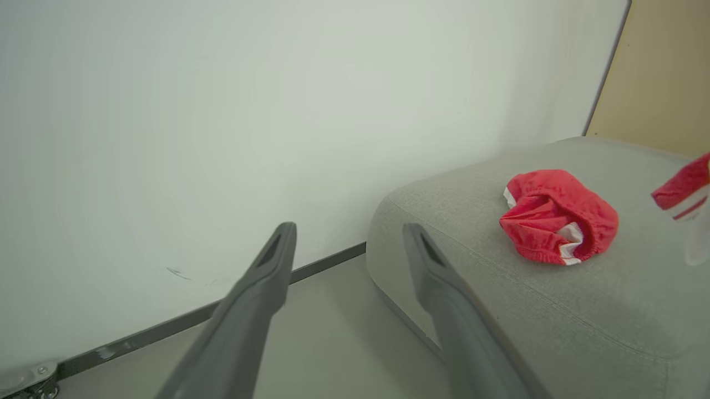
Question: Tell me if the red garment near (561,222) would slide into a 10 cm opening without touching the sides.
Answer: No.

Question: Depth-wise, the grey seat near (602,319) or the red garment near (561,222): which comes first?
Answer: grey seat

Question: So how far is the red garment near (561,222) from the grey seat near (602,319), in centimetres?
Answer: 13.6

